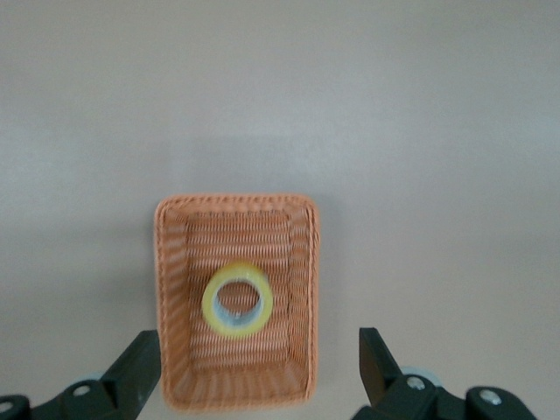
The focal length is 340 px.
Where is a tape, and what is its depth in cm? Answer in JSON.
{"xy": [230, 324], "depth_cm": 55.1}
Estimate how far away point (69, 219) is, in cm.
53.8
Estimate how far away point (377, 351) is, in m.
0.125
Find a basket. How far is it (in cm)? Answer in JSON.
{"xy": [213, 371], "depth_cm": 58.6}
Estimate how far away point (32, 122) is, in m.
0.517
